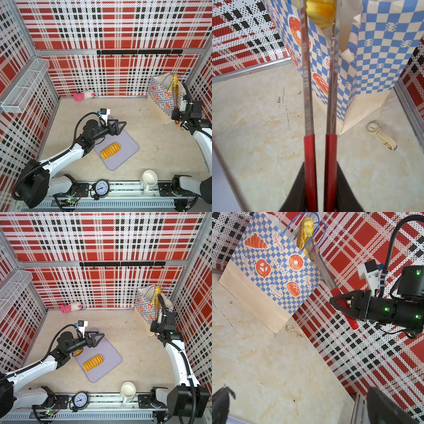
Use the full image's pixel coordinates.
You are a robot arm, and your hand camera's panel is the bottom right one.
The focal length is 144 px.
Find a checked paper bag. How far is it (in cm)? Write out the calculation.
Location: (272, 276)
Endpoints: (238, 243), (305, 301)
Span in the image = sqrt((305 - 238)^2 + (301 - 243)^2) = 89 px
Real span ≈ 27.1 cm
Depth = focal length * real span / span in the image = 144 * 27.1 / 89 = 43.8 cm
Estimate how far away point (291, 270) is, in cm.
44.9
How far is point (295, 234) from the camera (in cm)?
72.3
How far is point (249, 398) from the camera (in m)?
0.338
